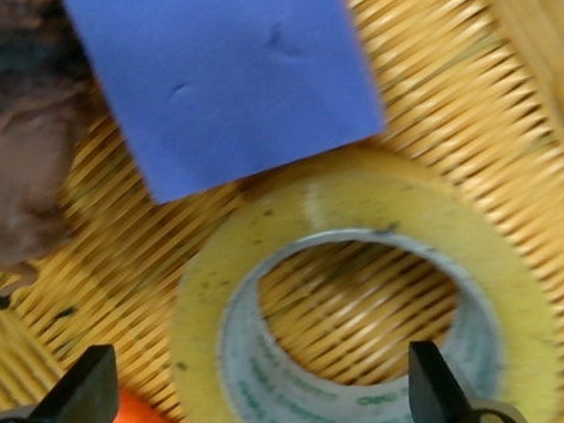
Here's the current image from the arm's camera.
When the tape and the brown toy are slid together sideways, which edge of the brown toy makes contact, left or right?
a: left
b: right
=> b
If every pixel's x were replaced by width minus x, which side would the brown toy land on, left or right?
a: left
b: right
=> b
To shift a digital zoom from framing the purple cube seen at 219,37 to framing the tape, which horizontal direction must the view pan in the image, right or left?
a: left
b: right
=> b
